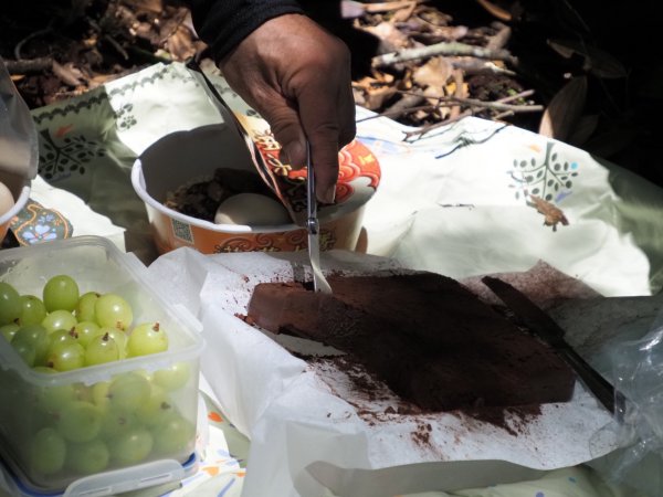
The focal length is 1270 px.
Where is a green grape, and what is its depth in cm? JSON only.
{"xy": [46, 452], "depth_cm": 62.3}
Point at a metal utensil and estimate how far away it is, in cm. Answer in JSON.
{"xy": [314, 229], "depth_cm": 76.2}
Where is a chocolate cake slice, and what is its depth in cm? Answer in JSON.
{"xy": [420, 338], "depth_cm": 69.9}
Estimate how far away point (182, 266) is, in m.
0.760
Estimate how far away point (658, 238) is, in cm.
89.0
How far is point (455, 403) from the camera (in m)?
0.671
